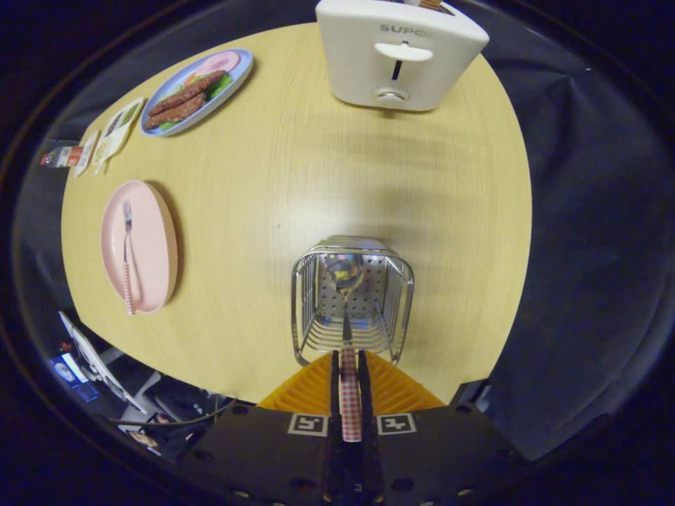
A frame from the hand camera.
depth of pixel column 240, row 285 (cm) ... 25.9
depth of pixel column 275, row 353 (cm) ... 27.8
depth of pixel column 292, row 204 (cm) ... 23.8
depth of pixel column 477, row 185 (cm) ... 22.5
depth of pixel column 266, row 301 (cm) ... 26.2
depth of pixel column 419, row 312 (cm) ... 25.4
